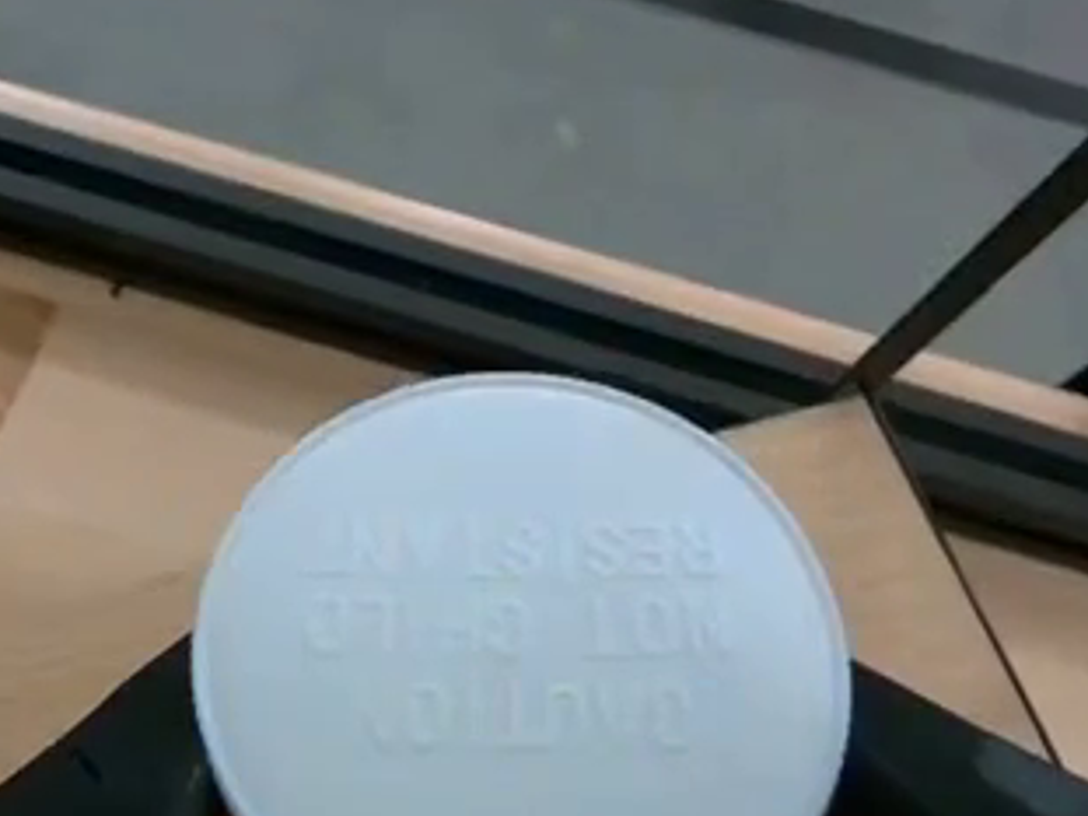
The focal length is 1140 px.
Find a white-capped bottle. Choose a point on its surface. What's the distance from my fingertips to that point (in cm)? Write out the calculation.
Where the fingertips would meet: at (508, 655), depth ≈ 10.9 cm
White-capped bottle: at (523, 681), depth ≈ 7.2 cm
Ahead = object depth − fingertip depth = 7.2 − 10.9 = -3.7 cm
Right of the fingertips ≈ -0.3 cm
Down from the fingertips ≈ -0.5 cm
Straight-line distance = √(ahead² + right² + down²) = √((-3.7)² + (-0.3)² + (-0.5)²) = 3.7 cm
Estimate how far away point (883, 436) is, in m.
0.19
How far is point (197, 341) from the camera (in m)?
0.23
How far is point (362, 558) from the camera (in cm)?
7.6
